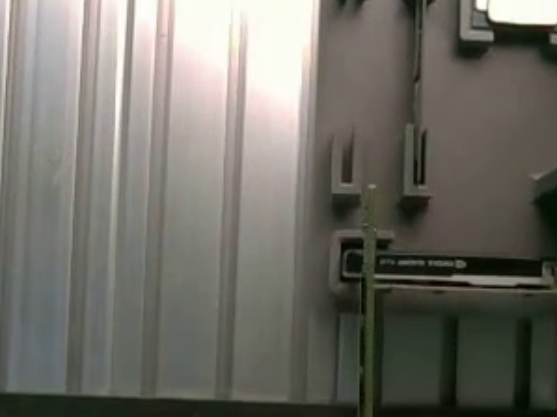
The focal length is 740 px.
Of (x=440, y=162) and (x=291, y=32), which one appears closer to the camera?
(x=440, y=162)

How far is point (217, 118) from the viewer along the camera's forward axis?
1.327ft

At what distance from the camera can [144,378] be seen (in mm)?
382

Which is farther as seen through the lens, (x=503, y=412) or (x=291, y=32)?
(x=291, y=32)

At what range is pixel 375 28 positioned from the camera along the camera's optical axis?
400mm

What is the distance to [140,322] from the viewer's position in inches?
15.26

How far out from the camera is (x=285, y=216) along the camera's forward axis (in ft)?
1.292

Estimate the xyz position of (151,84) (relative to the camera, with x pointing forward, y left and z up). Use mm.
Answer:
(409, 67, 65)

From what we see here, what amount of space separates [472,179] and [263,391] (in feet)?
0.513

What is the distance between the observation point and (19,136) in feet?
1.338

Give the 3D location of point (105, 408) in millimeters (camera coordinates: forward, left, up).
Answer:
(368, 87, -102)

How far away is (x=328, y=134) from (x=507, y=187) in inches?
3.86

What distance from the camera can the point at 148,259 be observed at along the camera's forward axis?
393mm

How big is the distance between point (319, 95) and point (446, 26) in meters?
0.076

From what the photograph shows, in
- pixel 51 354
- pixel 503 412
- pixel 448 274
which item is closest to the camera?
pixel 448 274

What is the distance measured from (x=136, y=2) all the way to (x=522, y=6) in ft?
0.671

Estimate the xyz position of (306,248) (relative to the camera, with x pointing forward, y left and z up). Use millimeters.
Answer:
(390, -15, -22)

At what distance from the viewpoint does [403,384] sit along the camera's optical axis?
37.9 cm

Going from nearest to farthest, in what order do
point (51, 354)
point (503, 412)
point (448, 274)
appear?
1. point (448, 274)
2. point (503, 412)
3. point (51, 354)

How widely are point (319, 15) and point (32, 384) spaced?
0.812 feet

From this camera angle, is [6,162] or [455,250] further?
[6,162]

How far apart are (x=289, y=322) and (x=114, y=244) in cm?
10.1

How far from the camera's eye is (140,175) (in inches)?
15.79
